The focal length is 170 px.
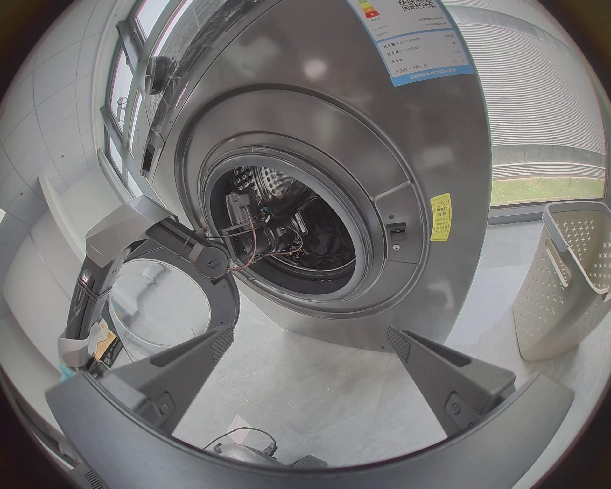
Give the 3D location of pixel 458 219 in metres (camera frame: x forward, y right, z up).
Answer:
(0.122, 0.145, 0.024)

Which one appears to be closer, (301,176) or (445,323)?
(301,176)

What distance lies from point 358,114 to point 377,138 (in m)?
0.025

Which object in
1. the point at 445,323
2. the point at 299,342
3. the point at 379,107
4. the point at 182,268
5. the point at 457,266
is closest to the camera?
the point at 379,107

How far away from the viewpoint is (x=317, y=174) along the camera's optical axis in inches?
6.42

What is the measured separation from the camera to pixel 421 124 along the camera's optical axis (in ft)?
0.297

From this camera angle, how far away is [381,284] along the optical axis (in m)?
0.237

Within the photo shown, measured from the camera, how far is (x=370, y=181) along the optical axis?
0.146 metres

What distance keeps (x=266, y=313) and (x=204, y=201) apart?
0.460 meters

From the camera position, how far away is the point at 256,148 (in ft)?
0.544

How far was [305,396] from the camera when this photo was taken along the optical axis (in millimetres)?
417

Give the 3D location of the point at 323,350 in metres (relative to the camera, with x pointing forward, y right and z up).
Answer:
(0.531, 0.062, -0.382)

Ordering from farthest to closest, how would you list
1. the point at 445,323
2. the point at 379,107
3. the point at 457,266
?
the point at 445,323 → the point at 457,266 → the point at 379,107

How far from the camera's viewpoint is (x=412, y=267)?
18.9 cm

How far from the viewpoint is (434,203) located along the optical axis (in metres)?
0.125

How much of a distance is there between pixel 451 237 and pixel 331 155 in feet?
0.484

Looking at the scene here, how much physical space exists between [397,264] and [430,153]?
13.9 centimetres

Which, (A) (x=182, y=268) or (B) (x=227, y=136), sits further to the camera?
(A) (x=182, y=268)

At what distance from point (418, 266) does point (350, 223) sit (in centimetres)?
10.3

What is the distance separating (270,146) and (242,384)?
2.626 feet

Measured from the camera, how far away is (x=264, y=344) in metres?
0.652

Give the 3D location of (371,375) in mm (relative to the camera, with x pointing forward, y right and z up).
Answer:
(395, 198, -394)

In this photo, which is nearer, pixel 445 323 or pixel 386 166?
pixel 386 166
